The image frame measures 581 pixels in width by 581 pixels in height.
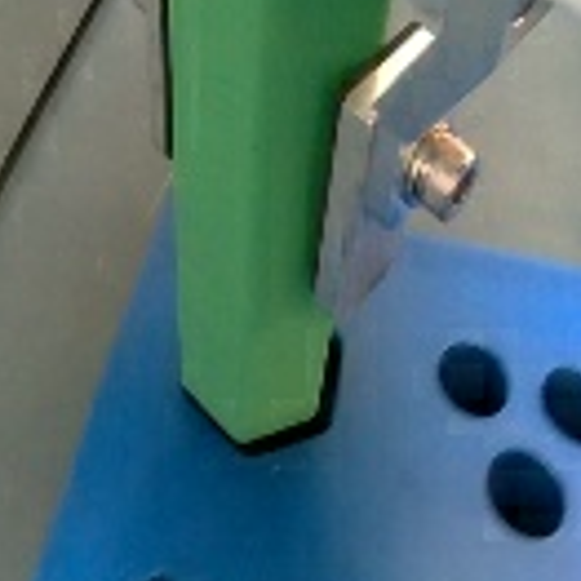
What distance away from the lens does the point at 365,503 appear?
0.548 ft

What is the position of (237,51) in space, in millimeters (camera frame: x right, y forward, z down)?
(-9, 119, -31)

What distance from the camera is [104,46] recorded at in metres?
0.34

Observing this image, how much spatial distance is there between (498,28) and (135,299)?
4.89 inches

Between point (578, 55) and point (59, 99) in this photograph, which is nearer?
point (59, 99)

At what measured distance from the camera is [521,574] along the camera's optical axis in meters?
0.16

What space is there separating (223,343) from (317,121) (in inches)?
1.90

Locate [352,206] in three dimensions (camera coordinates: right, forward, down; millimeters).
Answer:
(11, 132, -12)

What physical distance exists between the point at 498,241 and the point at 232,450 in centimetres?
15.3

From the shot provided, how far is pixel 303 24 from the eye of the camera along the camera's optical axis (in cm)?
11.6

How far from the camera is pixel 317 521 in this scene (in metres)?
0.16

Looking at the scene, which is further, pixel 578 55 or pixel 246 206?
pixel 578 55

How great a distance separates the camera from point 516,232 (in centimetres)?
28.7

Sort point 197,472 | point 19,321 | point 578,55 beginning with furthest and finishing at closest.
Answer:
point 578,55 → point 19,321 → point 197,472

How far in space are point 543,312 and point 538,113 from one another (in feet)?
0.48

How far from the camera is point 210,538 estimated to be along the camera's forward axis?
6.33 inches

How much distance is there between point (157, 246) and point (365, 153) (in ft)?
0.33

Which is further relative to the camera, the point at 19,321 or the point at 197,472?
the point at 19,321

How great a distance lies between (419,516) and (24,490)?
129mm

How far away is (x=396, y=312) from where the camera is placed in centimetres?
19.8

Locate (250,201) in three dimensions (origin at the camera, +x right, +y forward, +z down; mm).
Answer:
(-8, 135, -13)

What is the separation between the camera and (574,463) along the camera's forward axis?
0.576ft

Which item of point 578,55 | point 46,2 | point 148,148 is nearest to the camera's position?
point 148,148
